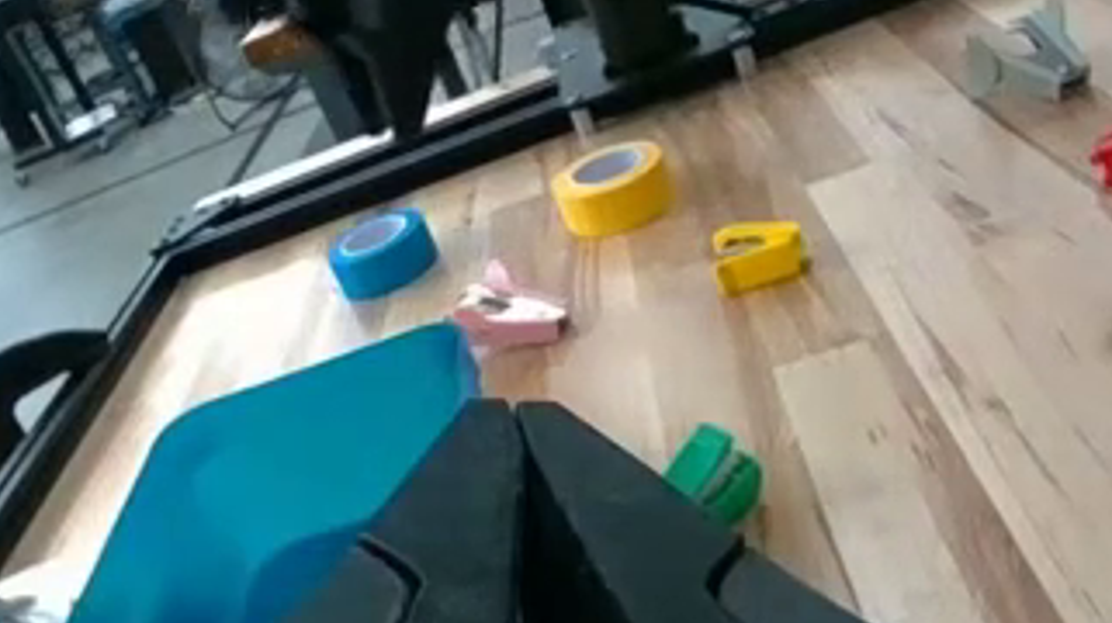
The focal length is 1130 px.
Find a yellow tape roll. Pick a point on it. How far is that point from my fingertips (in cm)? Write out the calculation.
Where the fingertips would meet: pixel (525, 476), depth ≈ 11.0 cm
Yellow tape roll: pixel (607, 188), depth ≈ 57.3 cm
Forward = object depth − fingertip depth = 57.3 − 11.0 = 46.3 cm
Right of the fingertips ≈ 8.5 cm
Down from the fingertips ≈ -6.6 cm
Total distance = √(forward² + right² + down²) = √(46.3² + 8.5² + (-6.6)²) = 47.5 cm
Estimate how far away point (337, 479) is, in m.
0.449
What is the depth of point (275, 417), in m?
0.454
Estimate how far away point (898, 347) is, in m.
0.383
